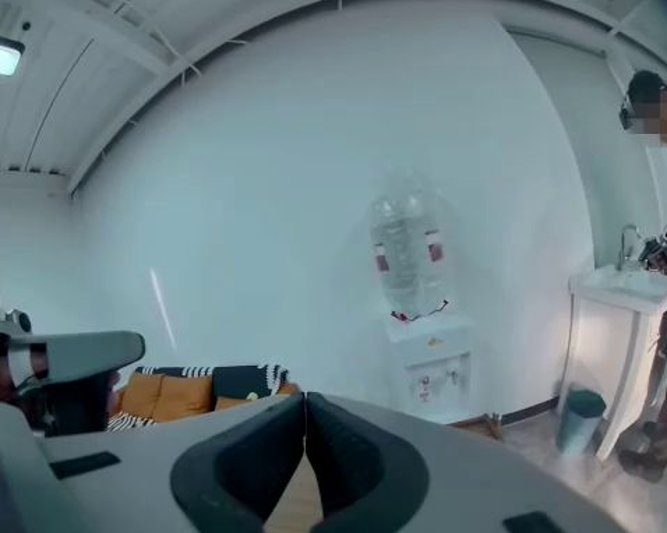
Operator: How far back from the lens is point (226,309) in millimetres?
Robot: 1119mm.
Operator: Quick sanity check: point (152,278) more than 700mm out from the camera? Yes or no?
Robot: Yes.
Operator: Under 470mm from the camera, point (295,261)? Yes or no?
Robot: No.
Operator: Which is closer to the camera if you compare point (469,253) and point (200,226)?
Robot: Point (469,253).
